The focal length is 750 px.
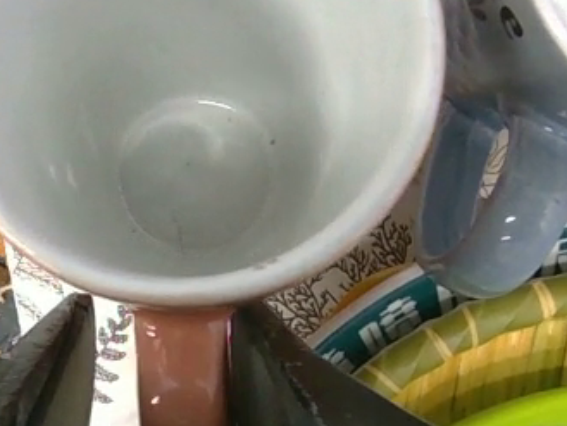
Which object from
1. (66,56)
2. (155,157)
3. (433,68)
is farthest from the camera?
(155,157)

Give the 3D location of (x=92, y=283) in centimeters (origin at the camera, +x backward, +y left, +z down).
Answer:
(-9.7, 2.6, 0.9)

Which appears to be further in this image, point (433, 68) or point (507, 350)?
point (507, 350)

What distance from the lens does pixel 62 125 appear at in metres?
0.126

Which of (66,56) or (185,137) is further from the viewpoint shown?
(185,137)

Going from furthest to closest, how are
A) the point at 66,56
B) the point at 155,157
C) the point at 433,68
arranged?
the point at 155,157
the point at 66,56
the point at 433,68

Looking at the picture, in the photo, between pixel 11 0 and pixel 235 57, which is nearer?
pixel 11 0

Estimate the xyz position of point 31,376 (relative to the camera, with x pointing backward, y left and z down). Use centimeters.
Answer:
(-9.4, 3.3, 2.1)

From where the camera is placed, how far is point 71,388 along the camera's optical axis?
0.400ft

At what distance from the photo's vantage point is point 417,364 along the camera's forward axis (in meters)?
0.156

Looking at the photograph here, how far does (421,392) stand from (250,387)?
5.2cm

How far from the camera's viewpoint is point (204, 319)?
12.0cm

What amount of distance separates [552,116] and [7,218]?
0.084 metres

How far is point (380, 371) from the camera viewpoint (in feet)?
0.509

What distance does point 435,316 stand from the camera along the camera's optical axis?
164 mm

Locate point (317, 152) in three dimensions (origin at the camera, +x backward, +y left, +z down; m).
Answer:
(-0.135, -0.005, -0.011)

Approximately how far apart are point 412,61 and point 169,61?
2.13 inches

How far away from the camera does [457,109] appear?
147 millimetres

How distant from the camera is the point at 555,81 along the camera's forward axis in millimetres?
113

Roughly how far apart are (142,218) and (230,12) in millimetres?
46

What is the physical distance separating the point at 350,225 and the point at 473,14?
0.147ft

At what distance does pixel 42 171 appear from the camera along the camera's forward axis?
116mm

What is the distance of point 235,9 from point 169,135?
0.106ft
